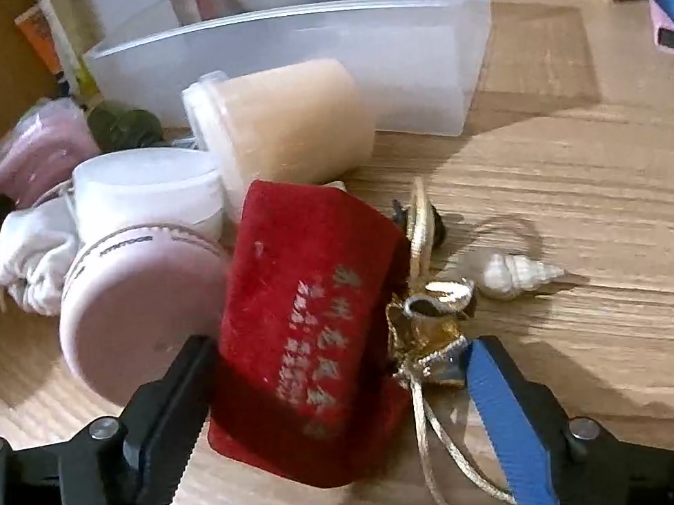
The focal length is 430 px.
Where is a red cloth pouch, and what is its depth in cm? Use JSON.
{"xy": [311, 404], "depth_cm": 9.9}
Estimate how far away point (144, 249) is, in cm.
11.0
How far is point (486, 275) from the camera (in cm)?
13.3
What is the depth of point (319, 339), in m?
0.10
